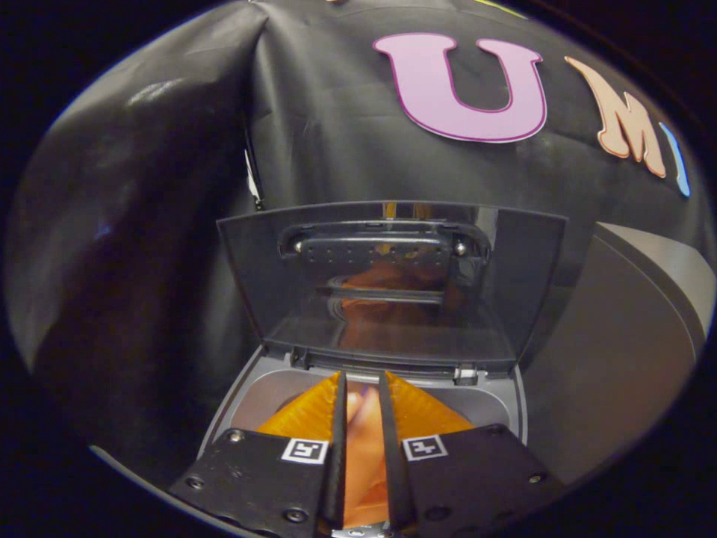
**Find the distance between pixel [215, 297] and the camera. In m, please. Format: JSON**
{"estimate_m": 0.354}

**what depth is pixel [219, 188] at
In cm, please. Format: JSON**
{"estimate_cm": 33.4}

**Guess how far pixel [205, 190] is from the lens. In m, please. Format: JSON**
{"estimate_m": 0.306}

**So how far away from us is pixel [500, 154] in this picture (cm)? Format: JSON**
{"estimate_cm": 33.2}

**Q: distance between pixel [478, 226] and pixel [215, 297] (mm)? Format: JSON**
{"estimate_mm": 389}

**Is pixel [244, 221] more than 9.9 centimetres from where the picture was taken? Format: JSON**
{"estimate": true}

